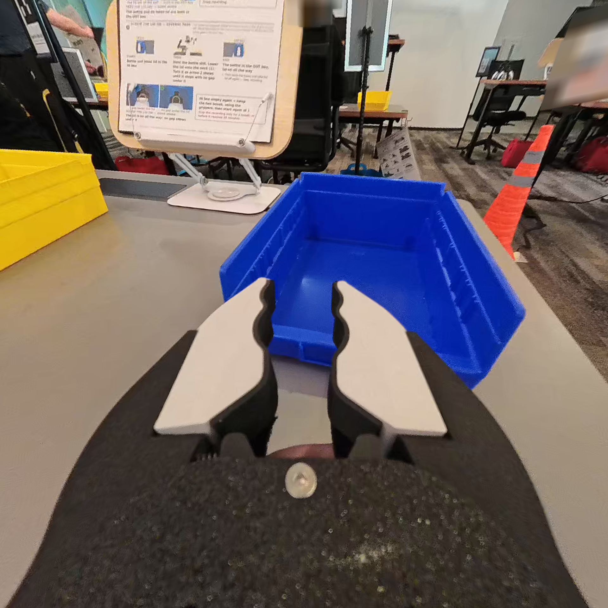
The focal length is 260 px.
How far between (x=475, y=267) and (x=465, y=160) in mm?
4445

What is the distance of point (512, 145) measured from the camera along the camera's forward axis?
3206 millimetres

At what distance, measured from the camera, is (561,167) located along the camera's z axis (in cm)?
333.6

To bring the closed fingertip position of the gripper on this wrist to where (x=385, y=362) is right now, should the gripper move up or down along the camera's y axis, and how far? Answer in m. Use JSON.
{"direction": "down", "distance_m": 0.029}

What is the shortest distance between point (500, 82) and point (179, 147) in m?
4.211

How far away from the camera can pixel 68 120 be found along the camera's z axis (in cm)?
113.5

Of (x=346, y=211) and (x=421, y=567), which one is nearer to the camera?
(x=421, y=567)

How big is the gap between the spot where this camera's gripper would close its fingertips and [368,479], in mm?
104

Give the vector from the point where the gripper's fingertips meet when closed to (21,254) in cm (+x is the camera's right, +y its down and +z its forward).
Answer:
(-42.3, -6.4, 23.9)

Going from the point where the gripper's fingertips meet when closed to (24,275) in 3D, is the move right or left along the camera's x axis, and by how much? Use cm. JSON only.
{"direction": "left", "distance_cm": 39.2}

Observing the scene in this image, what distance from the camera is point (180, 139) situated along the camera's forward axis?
0.432 metres

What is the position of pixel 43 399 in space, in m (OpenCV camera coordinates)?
(-0.228, 0.083, 0.223)

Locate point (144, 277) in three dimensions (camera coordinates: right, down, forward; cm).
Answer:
(-22.4, -3.7, 35.9)

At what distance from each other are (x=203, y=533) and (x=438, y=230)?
38.0 centimetres

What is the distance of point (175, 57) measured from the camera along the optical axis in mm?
428

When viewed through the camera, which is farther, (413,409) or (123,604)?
(413,409)

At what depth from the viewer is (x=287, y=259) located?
0.350 metres

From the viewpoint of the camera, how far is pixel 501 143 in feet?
12.867

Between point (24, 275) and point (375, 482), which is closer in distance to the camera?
point (375, 482)

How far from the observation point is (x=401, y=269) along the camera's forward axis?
0.379m

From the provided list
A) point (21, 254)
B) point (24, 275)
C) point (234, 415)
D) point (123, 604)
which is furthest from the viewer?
point (21, 254)

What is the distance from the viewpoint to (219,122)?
17.11 inches

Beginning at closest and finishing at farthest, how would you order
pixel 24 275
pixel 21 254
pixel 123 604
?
1. pixel 123 604
2. pixel 24 275
3. pixel 21 254

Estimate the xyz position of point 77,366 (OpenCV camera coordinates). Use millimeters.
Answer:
(-221, 61, 249)

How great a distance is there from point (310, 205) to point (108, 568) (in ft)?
1.424

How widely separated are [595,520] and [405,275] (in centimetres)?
27.3

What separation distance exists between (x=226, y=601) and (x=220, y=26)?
62.7 cm
